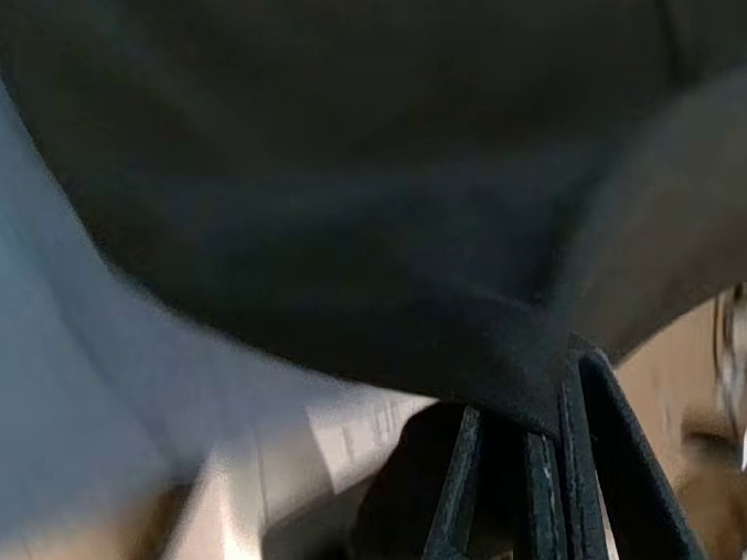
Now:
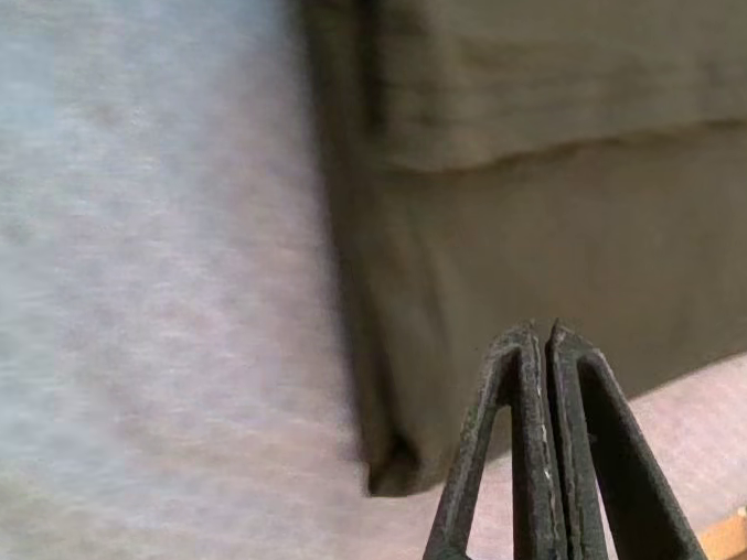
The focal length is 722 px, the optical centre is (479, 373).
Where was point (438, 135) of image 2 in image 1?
out of view
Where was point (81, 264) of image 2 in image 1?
out of view
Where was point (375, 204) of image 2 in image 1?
out of view
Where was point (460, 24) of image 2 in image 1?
out of view
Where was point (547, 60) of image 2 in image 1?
out of view
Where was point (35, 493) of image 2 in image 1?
out of view
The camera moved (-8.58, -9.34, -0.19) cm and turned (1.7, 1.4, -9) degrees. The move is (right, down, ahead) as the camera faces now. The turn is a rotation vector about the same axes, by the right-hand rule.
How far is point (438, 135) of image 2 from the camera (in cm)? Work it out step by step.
In image 1: out of view, so can't triangulate
Depth by eye ≈ 19.1 cm
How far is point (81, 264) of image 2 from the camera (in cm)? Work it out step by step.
In image 1: out of view, so can't triangulate
Depth by eye ≈ 15.0 cm
